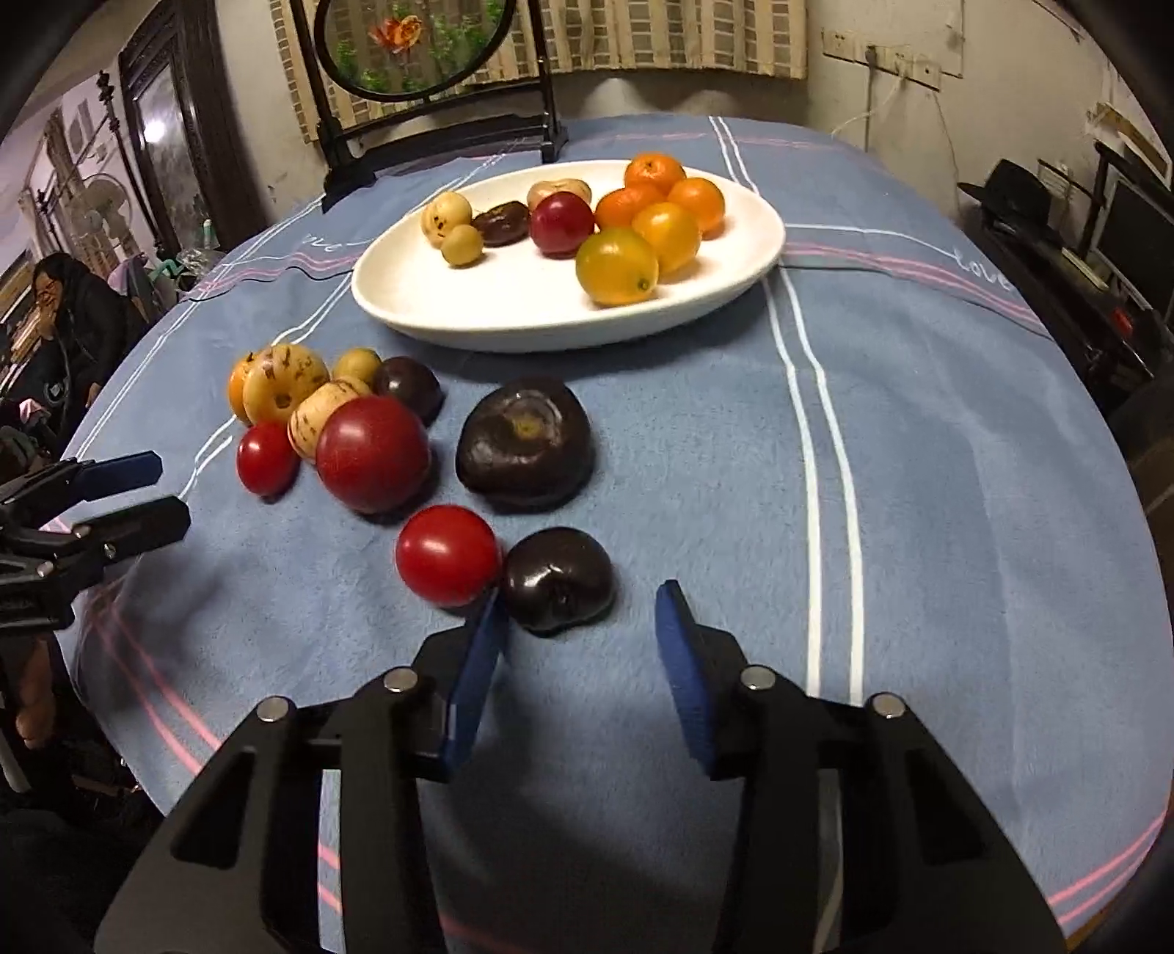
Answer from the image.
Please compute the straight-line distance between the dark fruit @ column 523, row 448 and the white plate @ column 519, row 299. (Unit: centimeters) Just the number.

12.0

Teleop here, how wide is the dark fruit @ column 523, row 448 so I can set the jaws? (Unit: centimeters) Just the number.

4.4

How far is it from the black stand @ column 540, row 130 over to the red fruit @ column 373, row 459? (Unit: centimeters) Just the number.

56.8

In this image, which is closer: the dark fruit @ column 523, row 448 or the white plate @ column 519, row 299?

dark fruit

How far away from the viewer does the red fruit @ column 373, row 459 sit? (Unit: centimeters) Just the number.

13.4

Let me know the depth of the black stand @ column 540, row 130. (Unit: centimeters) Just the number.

46.8

